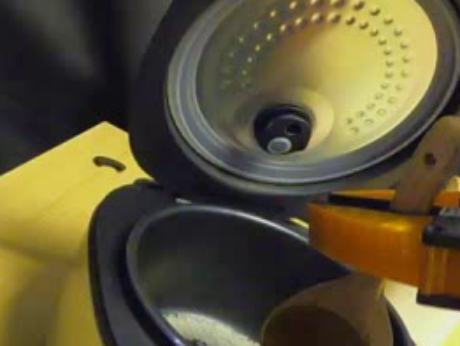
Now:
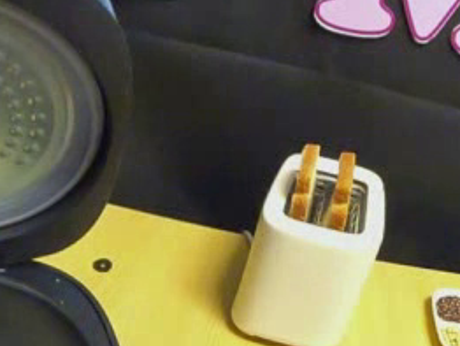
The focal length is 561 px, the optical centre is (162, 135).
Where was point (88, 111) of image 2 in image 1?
[433, 108]
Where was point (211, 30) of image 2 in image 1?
hidden
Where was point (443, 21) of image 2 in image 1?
out of view
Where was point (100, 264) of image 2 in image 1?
hidden
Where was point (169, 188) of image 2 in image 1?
hidden
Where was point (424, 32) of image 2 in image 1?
out of view
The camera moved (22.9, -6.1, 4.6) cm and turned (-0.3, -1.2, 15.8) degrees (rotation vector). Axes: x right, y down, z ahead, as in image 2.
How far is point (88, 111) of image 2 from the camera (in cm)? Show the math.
In image 1: (433, 108)
Lens distortion: too large to triangulate
Depth: about 31.9 cm
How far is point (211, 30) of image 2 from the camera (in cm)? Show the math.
In image 1: hidden, so can't triangulate
Depth: about 76.8 cm
